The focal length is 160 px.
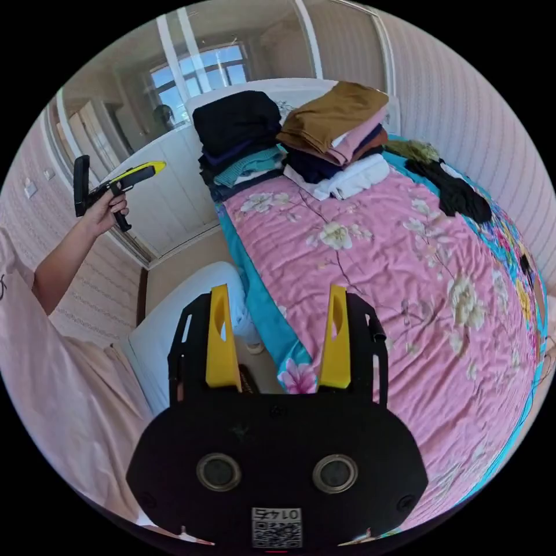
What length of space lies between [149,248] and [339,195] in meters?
1.296

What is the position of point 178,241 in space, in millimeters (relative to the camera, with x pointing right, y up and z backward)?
(-743, 306, -1051)

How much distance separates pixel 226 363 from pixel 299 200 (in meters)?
0.383

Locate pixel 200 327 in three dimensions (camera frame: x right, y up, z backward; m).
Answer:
(-0.042, -0.024, -0.079)

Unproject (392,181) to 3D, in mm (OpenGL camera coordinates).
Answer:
(359, 318, -375)

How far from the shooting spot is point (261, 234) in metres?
0.330

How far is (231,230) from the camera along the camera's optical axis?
0.398 metres

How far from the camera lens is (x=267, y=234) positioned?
1.070 feet

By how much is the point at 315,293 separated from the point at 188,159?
3.134 feet

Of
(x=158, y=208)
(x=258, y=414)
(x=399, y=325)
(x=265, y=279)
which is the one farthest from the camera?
(x=158, y=208)

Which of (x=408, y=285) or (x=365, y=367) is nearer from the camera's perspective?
(x=365, y=367)

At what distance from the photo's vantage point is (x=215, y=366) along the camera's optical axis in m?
0.062

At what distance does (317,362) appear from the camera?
20.6 cm

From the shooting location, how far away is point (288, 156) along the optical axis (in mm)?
356

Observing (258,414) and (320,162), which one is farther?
(320,162)

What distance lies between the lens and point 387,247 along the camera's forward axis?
0.271m

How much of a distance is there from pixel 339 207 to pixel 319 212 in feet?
0.166

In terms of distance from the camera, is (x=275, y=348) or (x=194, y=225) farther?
(x=194, y=225)

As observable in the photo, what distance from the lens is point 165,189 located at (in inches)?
28.41

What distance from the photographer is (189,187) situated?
775 mm

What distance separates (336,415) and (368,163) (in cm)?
48.9

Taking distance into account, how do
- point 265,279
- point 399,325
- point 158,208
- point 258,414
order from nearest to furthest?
point 258,414 < point 399,325 < point 265,279 < point 158,208

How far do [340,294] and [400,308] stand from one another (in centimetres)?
19.5
